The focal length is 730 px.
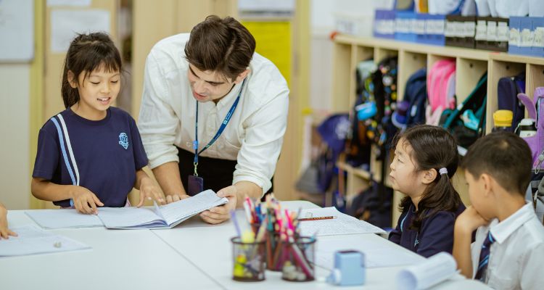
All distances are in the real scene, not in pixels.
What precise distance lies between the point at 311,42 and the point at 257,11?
46 centimetres

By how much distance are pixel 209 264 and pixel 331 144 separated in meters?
2.80

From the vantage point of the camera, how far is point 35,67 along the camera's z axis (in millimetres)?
4410

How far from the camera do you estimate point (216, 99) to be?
267cm

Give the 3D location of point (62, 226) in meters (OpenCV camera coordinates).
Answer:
(-0.63, 0.25, 2.21)

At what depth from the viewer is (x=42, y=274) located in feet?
5.83

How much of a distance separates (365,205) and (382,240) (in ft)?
6.70

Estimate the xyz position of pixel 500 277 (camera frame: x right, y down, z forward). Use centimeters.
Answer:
(61, 35, 196)

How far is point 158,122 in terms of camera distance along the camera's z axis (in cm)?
269

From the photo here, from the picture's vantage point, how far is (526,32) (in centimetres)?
289

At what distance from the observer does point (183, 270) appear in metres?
1.82

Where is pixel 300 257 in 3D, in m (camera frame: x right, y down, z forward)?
(0.07, 0.26, 1.71)

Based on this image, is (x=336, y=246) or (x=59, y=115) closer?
(x=336, y=246)

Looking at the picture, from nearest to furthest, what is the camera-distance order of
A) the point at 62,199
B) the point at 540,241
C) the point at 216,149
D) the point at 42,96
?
1. the point at 540,241
2. the point at 62,199
3. the point at 216,149
4. the point at 42,96

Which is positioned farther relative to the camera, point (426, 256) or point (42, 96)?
point (42, 96)

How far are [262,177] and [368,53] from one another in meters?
2.10

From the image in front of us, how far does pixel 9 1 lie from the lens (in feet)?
14.0

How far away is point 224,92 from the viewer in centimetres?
250

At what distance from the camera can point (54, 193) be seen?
238 centimetres

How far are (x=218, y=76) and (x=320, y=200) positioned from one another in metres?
2.72

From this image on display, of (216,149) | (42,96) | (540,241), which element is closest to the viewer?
(540,241)

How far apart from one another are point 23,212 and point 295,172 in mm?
2916

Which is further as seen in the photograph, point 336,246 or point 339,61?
point 339,61
